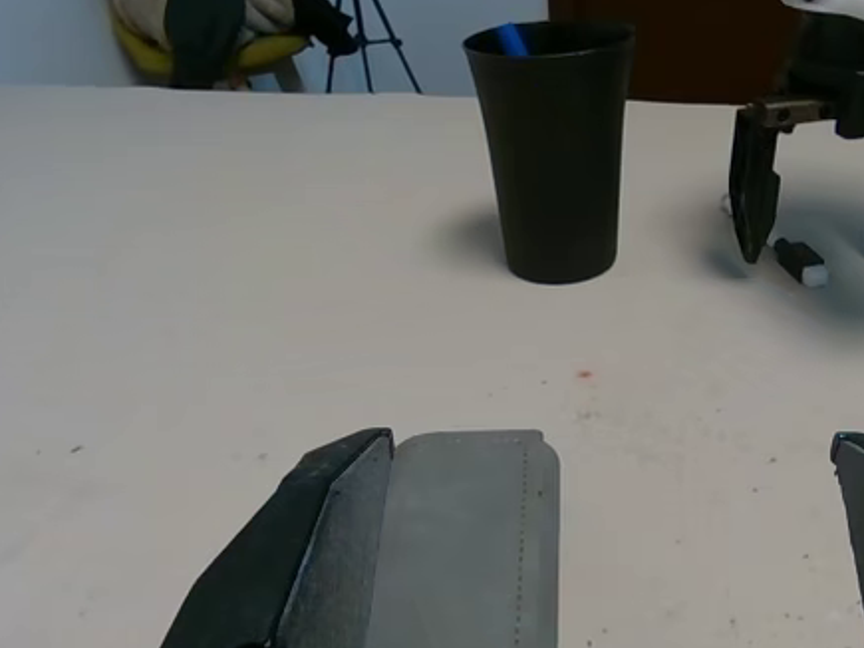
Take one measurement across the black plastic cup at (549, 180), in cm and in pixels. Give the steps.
Physical size: about 13.3 cm
Edge pixels: (549, 22), (549, 283)
Apparent size = 283 - 22 = 261 px
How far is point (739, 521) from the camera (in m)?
0.258
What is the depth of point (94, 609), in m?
0.244
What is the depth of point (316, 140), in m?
0.646
